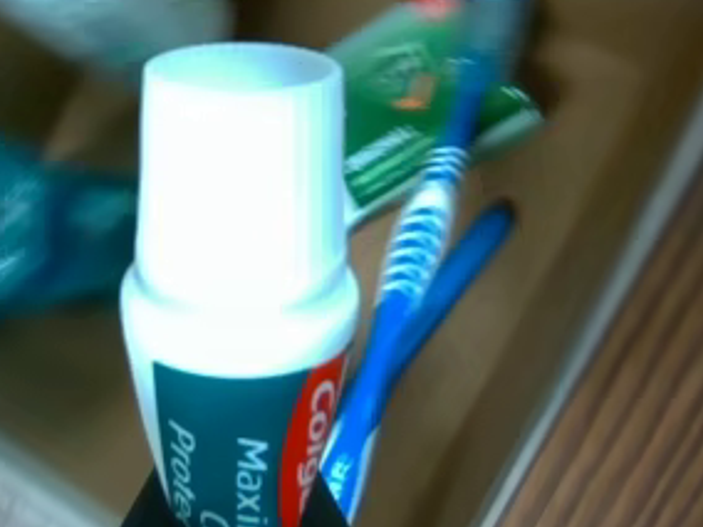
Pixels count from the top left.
Depth-wise, which is further back, the point at (488, 38) or the point at (33, 211)? Use a full sentence.
=> As for the point at (488, 38) and the point at (33, 211), the farther away is the point at (488, 38).
How far does the camera sit from the point at (28, 75) (cm)? Use a full sentence.
=> In camera coordinates, the point at (28, 75) has a depth of 25.7 cm.
In terms of distance to the camera, which is greater: the point at (422, 181) or the point at (18, 525)? Use a full sentence.
=> Between the point at (422, 181) and the point at (18, 525), the more distant from the lens is the point at (18, 525).
Not the pixel distance, the real one: how far is the point at (18, 525) from the point at (488, 38) (cm)? Use a full sentence.
=> The distance of the point at (18, 525) from the point at (488, 38) is about 24.2 cm.
what is distance of the point at (503, 65) to the camera
Report lengths in cm. Use a full sentence.
=> Relative to the camera, the point at (503, 65) sits at a depth of 25.3 cm.
Between the point at (300, 33) and the point at (28, 75), how far is it (cm)? Use a full sentence.
=> The segment joining the point at (28, 75) and the point at (300, 33) has a length of 9.6 cm.
What's the camera depth reading for the point at (300, 33) (cm)? Use a full sentence.
=> The scene depth at the point at (300, 33) is 28.4 cm.
